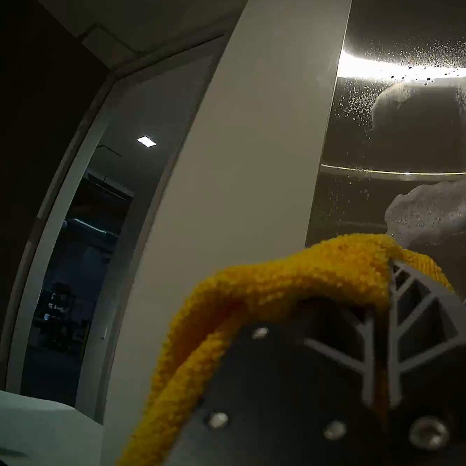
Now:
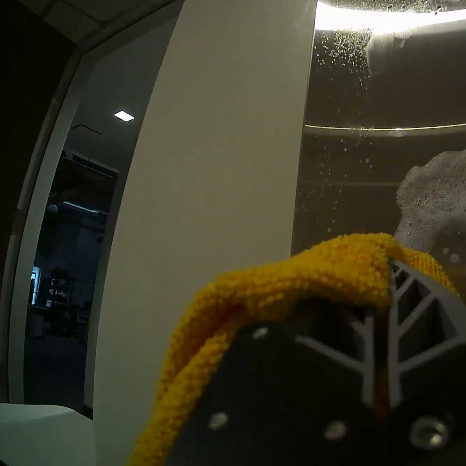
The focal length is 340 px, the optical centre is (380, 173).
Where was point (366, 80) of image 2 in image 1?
[370, 132]
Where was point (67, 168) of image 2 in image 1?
[83, 185]
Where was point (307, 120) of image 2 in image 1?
[323, 161]
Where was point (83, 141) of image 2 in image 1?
[103, 161]
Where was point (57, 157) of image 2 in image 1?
[81, 173]
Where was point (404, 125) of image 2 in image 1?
[394, 169]
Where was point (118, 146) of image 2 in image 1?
[136, 170]
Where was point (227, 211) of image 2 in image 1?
[250, 226]
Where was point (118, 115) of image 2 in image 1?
[141, 140]
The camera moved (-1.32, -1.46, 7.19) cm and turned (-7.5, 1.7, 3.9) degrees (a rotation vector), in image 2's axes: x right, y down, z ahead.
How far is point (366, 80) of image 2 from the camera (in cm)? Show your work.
Match in image 1: (370, 132)
Lens distortion: small
Without the rotation = (370, 132) rotated by (7.5, -1.7, -3.9) degrees = (355, 87)
Parallax in x = 355 − 366 = -11 px
Pixels from centre = 355 − 380 = -25 px
Depth = (focal length × move right − pixels from centre × move ahead) / parallax = (340 × (-1.32) − (-25) × 7.19) / (-11) = (-448.8 − (-179.75)) / (-11) = -269.05 / (-11) = 24.5 cm
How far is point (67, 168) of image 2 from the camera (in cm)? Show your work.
Match in image 1: (83, 185)
Lens distortion: too large to triangulate
Estimated depth ≈ 319.9 cm
